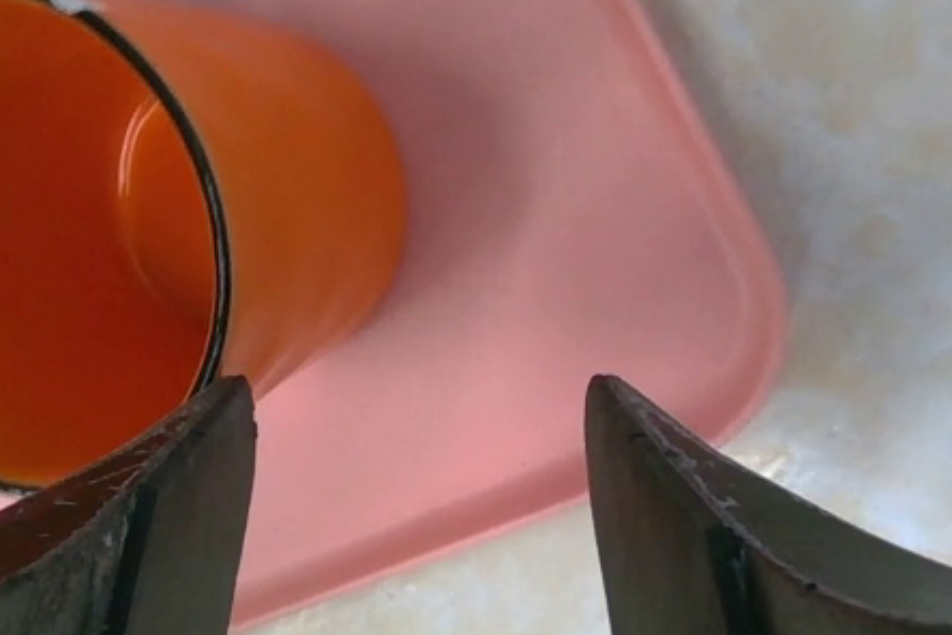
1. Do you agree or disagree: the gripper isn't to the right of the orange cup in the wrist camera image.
disagree
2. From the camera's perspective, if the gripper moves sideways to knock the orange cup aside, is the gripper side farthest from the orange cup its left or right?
right
